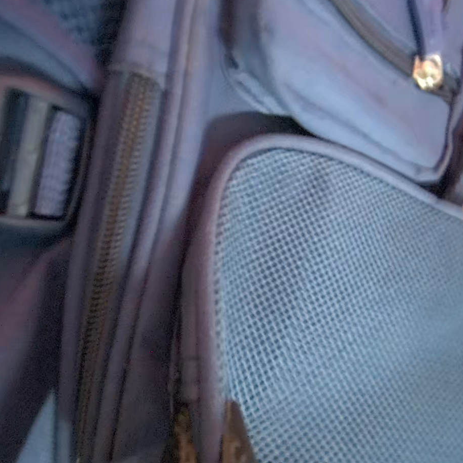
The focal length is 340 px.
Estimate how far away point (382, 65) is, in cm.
12.2
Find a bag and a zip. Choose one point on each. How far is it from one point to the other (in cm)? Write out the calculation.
Bag: at (236, 296), depth ≈ 10.2 cm
Zip: at (142, 95), depth ≈ 8.1 cm
Difference in the image plane ≈ 5.4 cm
Depth difference = 10.2 − 8.1 = 2.1 cm
Straight-line distance = √(difference in the image plane² + depth difference²) = √(5.4² + 2.1²) = 5.8 cm
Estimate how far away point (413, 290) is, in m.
0.131
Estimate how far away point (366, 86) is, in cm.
11.7
